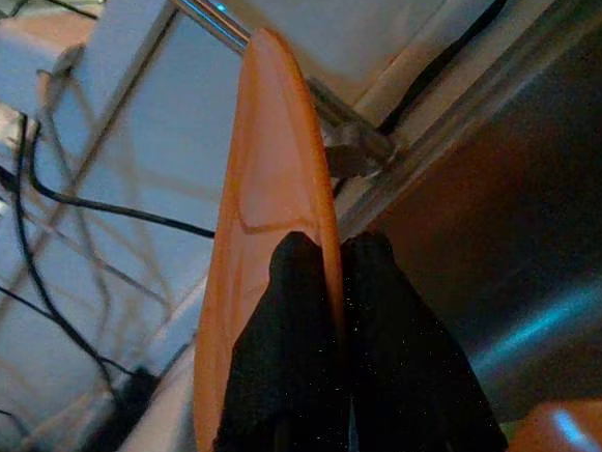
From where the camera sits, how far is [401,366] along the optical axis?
0.200ft

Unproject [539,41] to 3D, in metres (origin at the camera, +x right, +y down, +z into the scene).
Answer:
(0.142, -0.110, 0.239)

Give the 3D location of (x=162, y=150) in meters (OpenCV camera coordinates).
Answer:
(-0.126, -0.068, 0.373)

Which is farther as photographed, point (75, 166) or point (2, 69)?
point (75, 166)

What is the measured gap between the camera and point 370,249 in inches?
3.24

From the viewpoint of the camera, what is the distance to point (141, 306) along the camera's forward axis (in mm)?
478

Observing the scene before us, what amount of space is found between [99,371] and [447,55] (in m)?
0.50

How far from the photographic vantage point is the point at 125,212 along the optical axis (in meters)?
0.32

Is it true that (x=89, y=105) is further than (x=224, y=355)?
Yes

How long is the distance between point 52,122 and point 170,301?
0.23 m

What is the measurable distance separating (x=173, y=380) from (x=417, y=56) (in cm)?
41.3

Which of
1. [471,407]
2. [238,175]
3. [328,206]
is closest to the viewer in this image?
[471,407]

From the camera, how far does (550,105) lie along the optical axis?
0.24 m

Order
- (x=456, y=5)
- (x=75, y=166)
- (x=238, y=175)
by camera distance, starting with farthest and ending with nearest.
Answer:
(x=75, y=166), (x=456, y=5), (x=238, y=175)

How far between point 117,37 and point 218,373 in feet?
0.85

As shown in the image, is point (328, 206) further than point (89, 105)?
No

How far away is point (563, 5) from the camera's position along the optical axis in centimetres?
23.4

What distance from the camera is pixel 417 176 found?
0.28 meters

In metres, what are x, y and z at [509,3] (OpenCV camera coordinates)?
(0.148, -0.158, 0.285)

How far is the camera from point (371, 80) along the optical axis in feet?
1.13

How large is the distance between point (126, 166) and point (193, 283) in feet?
0.49

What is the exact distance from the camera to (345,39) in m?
0.33

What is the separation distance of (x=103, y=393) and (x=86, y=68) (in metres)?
0.41
